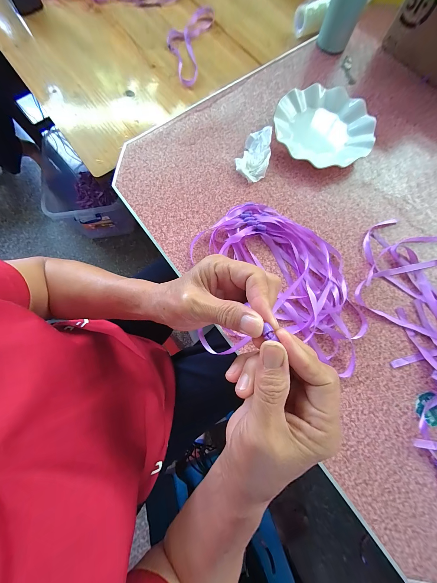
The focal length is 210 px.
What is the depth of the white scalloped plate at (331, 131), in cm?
41.0
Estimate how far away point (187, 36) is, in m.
0.483
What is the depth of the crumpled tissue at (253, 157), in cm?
38.8
